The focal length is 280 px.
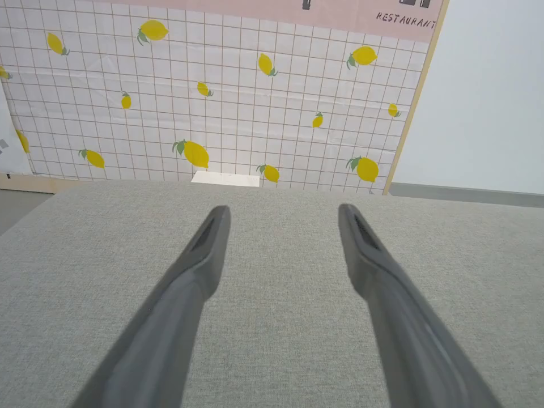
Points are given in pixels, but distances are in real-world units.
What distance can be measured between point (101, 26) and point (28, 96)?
31.0 cm

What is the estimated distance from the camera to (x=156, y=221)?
32.2cm

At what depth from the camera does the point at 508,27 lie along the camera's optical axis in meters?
0.832

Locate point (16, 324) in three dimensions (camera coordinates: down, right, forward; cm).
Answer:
(9.2, -19.4, 20.6)

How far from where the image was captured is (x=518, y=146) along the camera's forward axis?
1.042 m

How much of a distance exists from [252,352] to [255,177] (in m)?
0.732

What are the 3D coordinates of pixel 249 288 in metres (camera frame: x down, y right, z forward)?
(0.074, -0.020, 0.248)

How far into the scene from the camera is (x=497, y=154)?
105.8 cm

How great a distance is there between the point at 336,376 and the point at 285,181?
2.424ft

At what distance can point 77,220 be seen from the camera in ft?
1.054

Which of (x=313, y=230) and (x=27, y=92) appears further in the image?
(x=27, y=92)

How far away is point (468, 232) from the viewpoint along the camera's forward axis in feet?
1.220

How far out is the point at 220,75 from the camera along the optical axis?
0.746 meters

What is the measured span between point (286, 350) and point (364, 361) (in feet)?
0.185

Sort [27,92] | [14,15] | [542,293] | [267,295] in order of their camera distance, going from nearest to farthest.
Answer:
[267,295]
[542,293]
[14,15]
[27,92]

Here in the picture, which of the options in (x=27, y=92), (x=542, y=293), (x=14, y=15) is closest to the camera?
(x=542, y=293)

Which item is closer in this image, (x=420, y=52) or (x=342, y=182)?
(x=420, y=52)

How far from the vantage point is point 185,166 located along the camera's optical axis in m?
0.883

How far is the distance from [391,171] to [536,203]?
833 mm

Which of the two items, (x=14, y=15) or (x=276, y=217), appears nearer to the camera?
(x=276, y=217)

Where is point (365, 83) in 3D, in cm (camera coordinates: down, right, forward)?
(-33.5, 25.8, 76.1)

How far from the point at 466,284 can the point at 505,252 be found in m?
0.114

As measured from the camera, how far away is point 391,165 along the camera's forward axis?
2.915ft
